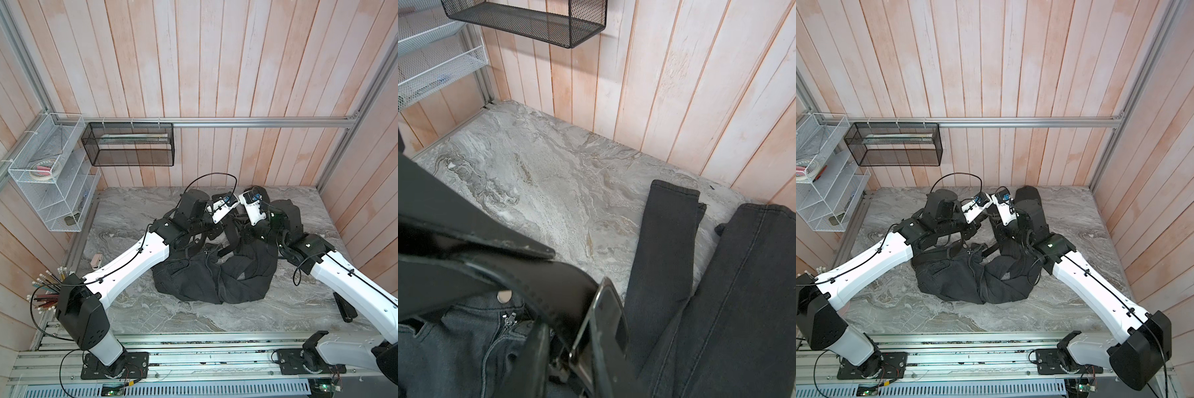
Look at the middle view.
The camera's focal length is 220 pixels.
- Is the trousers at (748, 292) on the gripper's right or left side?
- right
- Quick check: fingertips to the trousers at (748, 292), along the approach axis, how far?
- 18.2 centimetres
